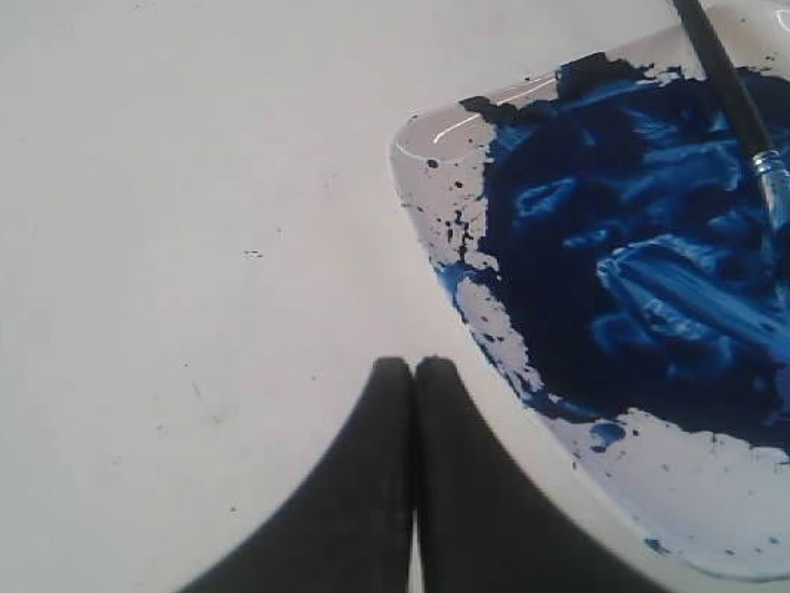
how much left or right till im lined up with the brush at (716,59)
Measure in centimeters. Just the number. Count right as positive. 13.8
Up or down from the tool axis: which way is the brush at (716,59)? up
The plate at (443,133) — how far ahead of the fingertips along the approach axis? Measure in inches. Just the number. 7.9
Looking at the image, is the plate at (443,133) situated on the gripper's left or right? right
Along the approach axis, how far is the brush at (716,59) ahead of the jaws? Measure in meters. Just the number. 0.231
